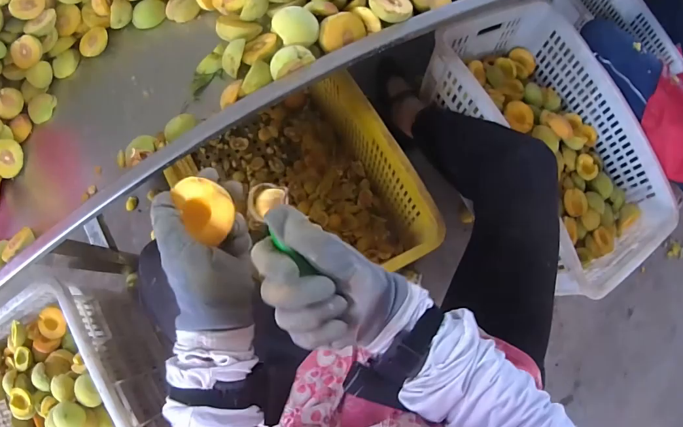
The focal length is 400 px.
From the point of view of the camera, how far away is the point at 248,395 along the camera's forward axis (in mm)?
317

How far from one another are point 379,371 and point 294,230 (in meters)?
0.150

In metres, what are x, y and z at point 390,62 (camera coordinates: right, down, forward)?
(0.134, -0.370, 0.939)

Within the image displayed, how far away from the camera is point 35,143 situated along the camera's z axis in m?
0.497

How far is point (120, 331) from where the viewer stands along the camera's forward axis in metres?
0.675

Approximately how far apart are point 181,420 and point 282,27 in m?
0.444

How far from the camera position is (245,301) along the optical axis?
344 mm

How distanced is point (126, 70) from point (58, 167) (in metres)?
0.185

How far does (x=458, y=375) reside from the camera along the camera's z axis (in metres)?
0.303

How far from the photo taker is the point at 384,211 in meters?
0.838

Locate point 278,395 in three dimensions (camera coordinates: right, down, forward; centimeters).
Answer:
(-5.6, 17.1, 35.0)

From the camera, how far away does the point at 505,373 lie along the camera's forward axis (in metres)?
0.302

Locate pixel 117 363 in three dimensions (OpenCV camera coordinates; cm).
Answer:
(-40.0, 26.6, 60.8)

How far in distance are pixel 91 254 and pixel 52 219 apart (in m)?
0.196

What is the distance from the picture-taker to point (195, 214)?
346 millimetres

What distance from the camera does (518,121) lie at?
74.5 centimetres
